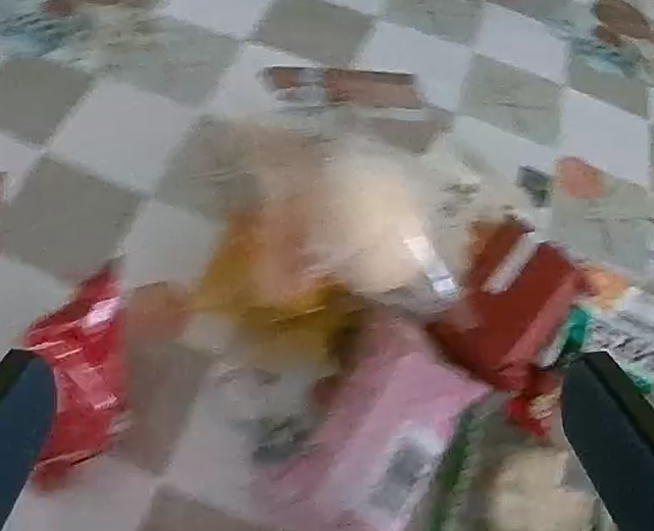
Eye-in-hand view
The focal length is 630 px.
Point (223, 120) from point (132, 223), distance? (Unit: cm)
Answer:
7.8cm
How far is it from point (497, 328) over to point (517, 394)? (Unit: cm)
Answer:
3.3cm
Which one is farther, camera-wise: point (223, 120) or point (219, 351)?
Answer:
point (223, 120)
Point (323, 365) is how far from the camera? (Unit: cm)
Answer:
27.3cm
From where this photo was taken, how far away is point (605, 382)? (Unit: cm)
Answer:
10.0cm
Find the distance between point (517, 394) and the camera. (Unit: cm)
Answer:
26.0cm
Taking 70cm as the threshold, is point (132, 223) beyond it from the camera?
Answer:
nope
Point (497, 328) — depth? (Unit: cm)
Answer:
25.4cm
